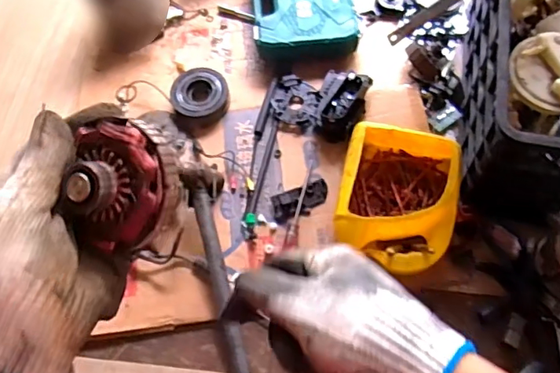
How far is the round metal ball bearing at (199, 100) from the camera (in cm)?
97.2
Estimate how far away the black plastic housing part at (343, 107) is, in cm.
92.7
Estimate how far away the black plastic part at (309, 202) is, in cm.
87.1
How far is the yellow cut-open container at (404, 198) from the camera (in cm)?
82.5
